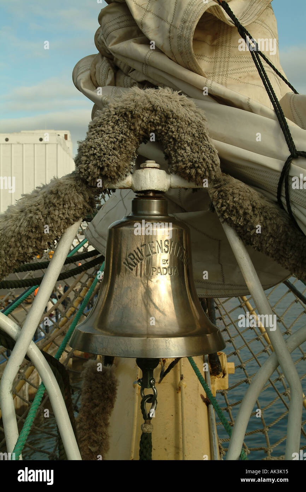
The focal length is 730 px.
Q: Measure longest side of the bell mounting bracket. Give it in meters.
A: Approximately 0.2 m.
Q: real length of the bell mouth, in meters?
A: Approximately 0.3 m.
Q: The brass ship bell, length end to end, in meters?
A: Approximately 0.4 m.
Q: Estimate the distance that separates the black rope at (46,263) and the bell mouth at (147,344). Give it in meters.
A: Approximately 0.6 m.
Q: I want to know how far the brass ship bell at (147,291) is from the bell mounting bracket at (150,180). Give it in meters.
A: Approximately 0.2 m.
